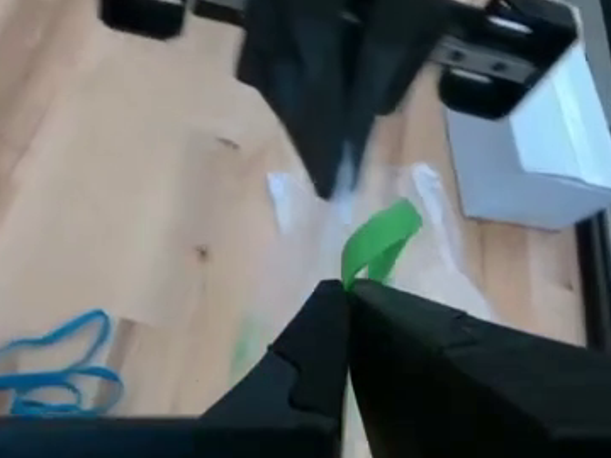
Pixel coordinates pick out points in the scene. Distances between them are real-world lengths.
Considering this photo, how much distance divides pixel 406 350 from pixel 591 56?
2251mm

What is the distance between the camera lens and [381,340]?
0.257 ft

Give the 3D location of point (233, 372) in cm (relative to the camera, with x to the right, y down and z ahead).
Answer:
(-4.7, 9.2, 35.4)

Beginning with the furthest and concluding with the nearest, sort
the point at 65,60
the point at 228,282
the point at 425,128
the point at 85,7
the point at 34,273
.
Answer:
the point at 425,128 > the point at 85,7 > the point at 65,60 > the point at 228,282 > the point at 34,273

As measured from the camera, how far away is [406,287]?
0.422 metres

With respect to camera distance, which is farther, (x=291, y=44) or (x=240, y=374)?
(x=240, y=374)

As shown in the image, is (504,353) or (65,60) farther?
(65,60)

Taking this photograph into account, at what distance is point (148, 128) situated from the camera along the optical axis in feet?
1.340

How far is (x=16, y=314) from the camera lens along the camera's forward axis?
0.325 metres

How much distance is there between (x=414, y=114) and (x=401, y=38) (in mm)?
329

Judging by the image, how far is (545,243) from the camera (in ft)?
1.614

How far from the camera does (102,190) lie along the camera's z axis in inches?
14.80

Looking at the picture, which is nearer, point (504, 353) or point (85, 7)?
point (504, 353)

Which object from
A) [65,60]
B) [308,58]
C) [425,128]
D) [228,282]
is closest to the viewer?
[308,58]

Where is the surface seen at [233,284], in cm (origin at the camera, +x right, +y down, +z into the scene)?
(-5.0, 3.8, 37.9)

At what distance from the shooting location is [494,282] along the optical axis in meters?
0.455

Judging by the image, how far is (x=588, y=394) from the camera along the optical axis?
4.8 cm

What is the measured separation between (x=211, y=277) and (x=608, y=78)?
2.024 m

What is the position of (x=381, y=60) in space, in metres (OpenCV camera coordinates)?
(0.025, -0.057, 0.184)

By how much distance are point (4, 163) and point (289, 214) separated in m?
0.201

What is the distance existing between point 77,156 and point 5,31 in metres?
0.122

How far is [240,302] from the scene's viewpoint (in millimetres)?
375

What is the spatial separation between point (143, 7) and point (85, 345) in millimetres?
209
